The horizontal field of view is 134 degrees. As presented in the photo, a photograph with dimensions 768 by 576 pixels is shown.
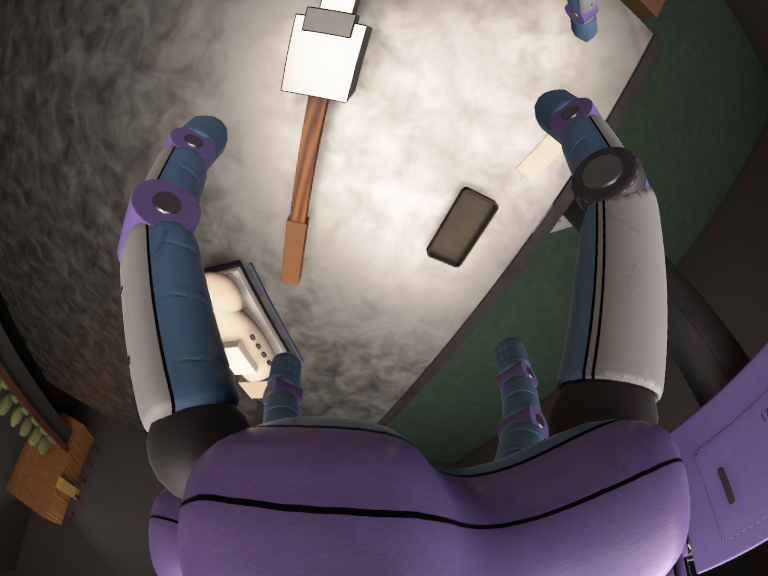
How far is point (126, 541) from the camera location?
1322mm

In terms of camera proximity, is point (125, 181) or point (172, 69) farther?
point (125, 181)

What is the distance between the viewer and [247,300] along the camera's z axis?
61.4 centimetres

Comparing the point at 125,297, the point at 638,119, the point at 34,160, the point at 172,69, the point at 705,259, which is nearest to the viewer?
the point at 125,297

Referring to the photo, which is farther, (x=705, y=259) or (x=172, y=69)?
(x=705, y=259)

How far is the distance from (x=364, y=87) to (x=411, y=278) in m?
0.350

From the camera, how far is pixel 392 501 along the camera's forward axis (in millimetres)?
26

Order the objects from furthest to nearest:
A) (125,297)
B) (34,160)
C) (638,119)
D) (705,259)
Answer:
(705,259) → (638,119) → (34,160) → (125,297)

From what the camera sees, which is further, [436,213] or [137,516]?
[137,516]

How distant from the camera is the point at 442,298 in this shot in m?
0.650

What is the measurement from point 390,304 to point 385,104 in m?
0.380

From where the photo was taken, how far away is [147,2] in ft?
0.922

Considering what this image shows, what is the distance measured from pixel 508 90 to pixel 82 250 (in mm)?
967

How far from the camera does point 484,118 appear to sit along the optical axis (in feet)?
1.418

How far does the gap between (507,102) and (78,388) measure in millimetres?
1896

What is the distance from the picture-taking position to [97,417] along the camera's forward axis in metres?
1.855

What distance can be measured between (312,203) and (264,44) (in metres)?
0.272

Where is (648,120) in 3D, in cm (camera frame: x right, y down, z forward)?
(119.9, -75.9, 101.4)

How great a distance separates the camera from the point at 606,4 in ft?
0.938

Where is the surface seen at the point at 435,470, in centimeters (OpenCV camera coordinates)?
(0.7, 2.6, 4.1)

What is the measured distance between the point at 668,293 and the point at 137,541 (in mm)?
3114

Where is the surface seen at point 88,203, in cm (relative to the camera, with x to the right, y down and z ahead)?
(-64.5, -18.4, 49.7)

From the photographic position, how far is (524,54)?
0.364 metres
